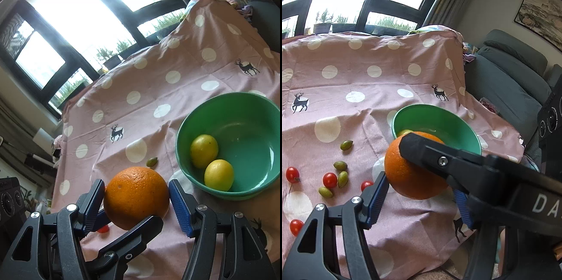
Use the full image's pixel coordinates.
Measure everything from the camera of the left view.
Q1. Range to the surface at (x=98, y=145)?
A1. Roughly 56 cm.

Q2. the depth at the orange near (x=136, y=197)?
A2. Roughly 10 cm.

Q3. What's the z-distance of the surface at (x=143, y=70) from the camera?
A3. Roughly 57 cm.

Q4. what is distance between the surface at (x=88, y=72) and the orange near (x=136, y=197)
A4. Roughly 133 cm.

Q5. How far is it from the surface at (x=212, y=241) over to the surface at (x=158, y=95)?
A5. Roughly 54 cm.

